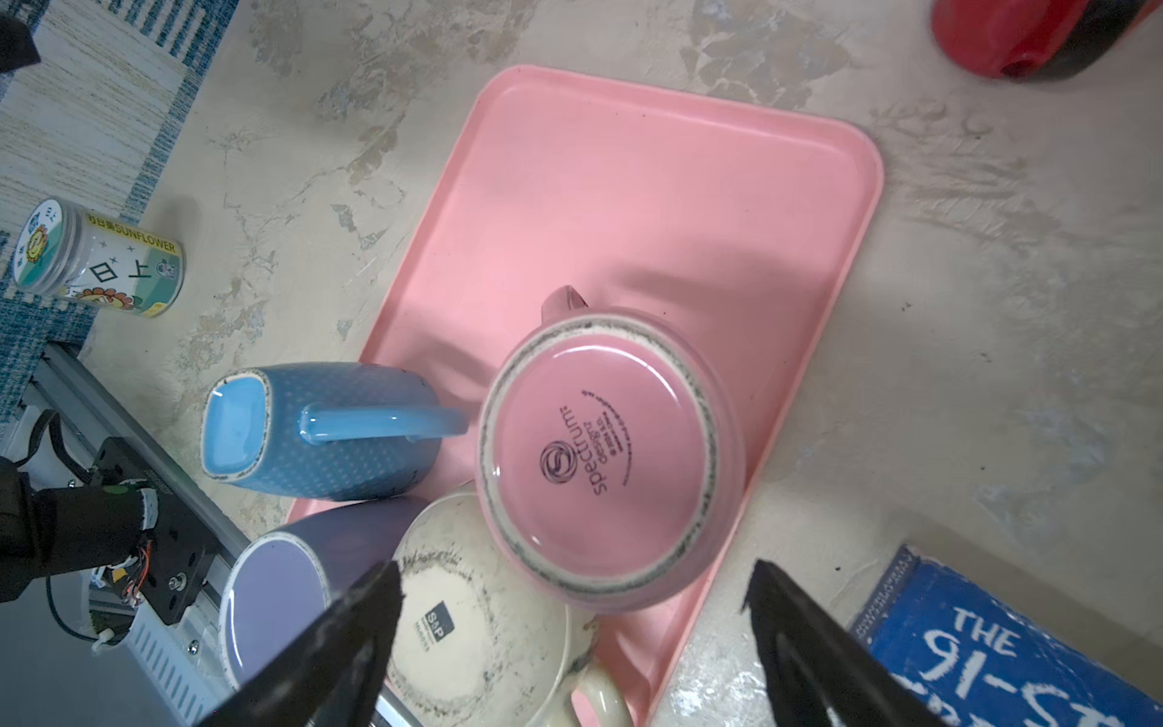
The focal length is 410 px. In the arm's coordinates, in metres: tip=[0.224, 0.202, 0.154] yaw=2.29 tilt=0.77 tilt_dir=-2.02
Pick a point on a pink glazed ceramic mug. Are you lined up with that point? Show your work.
Pink glazed ceramic mug: at (611, 465)
Spot straight below the gripper: (597, 569)
Error right in the image ≈ 0.003 m
Error up in the image ≈ 0.026 m
Image right, in the arm's axes = (cos(yaw), sin(yaw)) = (cos(2.29), sin(2.29)) = (-0.659, 0.752)
Image up, in the arm's axes = (-sin(yaw), cos(yaw)) = (-0.752, -0.659)
Move = error right · image right + error up · image up = 0.003 · (-0.659, 0.752) + 0.026 · (-0.752, -0.659) = (-0.022, -0.015) m
Goal = tip + move = (0.224, 0.202) + (-0.022, -0.015) = (0.202, 0.187) m
Distance to move = √((-0.022)² + (-0.015)²) = 0.027 m
Lined up (within 0.02 m)? 0.027 ≥ 0.02, so no
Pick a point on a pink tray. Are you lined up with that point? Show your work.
Pink tray: at (696, 208)
Spot straight below the gripper: (597, 569)
Error right in the image ≈ 0.030 m
Error up in the image ≈ 0.164 m
Image right, in the arm's axes = (cos(yaw), sin(yaw)) = (cos(2.29), sin(2.29)) = (-0.659, 0.752)
Image up, in the arm's axes = (-sin(yaw), cos(yaw)) = (-0.752, -0.659)
Move = error right · image right + error up · image up = 0.030 · (-0.659, 0.752) + 0.164 · (-0.752, -0.659) = (-0.143, -0.086) m
Goal = tip + move = (0.224, 0.202) + (-0.143, -0.086) = (0.081, 0.116) m
Distance to move = √((-0.143)² + (-0.086)²) = 0.167 m
Lined up (within 0.02 m)? 0.167 ≥ 0.02, so no
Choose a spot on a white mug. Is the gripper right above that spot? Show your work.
White mug: at (490, 662)
Spot straight below the gripper: (597, 569)
Error right in the image ≈ -0.050 m
Error up in the image ≈ -0.039 m
Image right, in the arm's axes = (cos(yaw), sin(yaw)) = (cos(2.29), sin(2.29)) = (-0.659, 0.752)
Image up, in the arm's axes = (-sin(yaw), cos(yaw)) = (-0.752, -0.659)
Move = error right · image right + error up · image up = -0.050 · (-0.659, 0.752) + (-0.039) · (-0.752, -0.659) = (0.062, -0.012) m
Goal = tip + move = (0.224, 0.202) + (0.062, -0.012) = (0.286, 0.190) m
Distance to move = √(0.062² + (-0.012)²) = 0.063 m
Lined up (within 0.02 m)? 0.063 ≥ 0.02, so no
